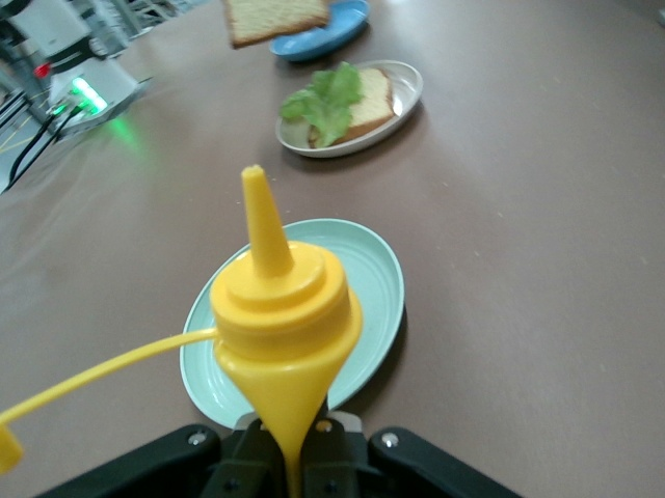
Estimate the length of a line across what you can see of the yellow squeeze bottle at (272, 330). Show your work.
Actual size ≈ 3.8 cm
Edges: (214, 315), (349, 351)
Size in the image = √((349 - 214)² + (351 - 315)²) = 140 px
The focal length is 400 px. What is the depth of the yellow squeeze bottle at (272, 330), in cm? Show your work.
Distance = focal length · actual size / size in the image = 400 · 3.8 / 140 = 10.9 cm
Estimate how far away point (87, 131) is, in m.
0.933
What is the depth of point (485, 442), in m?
0.239
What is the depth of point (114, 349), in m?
0.408
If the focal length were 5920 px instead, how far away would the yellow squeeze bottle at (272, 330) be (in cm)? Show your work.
Distance = focal length · actual size / size in the image = 5920 · 3.8 / 140 = 160.7 cm
